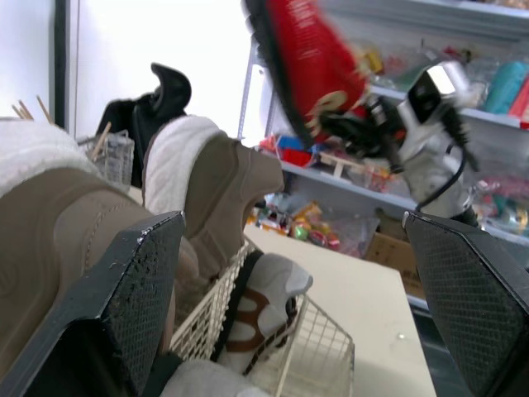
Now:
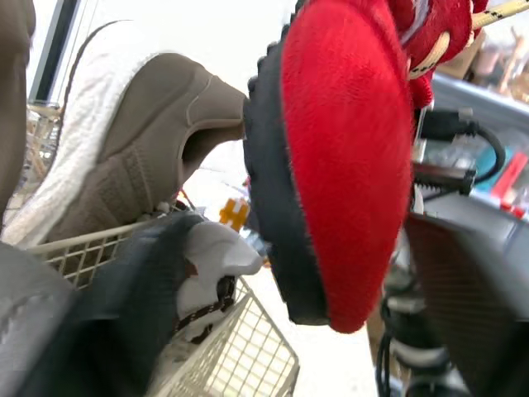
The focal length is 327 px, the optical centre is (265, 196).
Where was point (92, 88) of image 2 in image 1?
[163, 188]
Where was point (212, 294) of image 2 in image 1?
[284, 315]
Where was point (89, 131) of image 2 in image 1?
hidden
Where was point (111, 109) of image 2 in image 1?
[182, 201]
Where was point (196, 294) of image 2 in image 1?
[272, 318]
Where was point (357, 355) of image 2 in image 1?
[396, 306]
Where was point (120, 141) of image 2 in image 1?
[194, 224]
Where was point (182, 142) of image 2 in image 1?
[240, 215]
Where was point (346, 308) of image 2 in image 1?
moved
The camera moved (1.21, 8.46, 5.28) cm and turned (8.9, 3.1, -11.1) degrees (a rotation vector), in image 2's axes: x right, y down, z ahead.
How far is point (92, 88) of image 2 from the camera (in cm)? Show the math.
Match in image 1: (163, 188)
Lens distortion: small
Without the rotation = (163, 188) rotated by (-8.9, -3.1, 11.1) degrees = (141, 217)
Parallax in y = 217 − 88 = 129 px
Pixels from centre = 217 − 196 = 21 px
Depth = (focal length × move down − pixels from centre × move ahead) / parallax = (327 × 8.46 − 21 × 5.28) / 129 = (2766.42 − 110.88) / 129 = 2655.54 / 129 = 20.6 cm
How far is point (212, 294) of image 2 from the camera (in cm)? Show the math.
Match in image 1: (284, 315)
Lens distortion: small
Without the rotation = (284, 315) rotated by (-8.9, -3.1, 11.1) degrees = (237, 376)
Parallax in y = 376 − 294 = 82 px
Pixels from centre = 376 − 196 = 180 px
Depth = (focal length × move down − pixels from centre × move ahead) / parallax = (327 × 8.46 − 180 × 5.28) / 82 = (2766.42 − 950.4) / 82 = 1816.02 / 82 = 22.1 cm
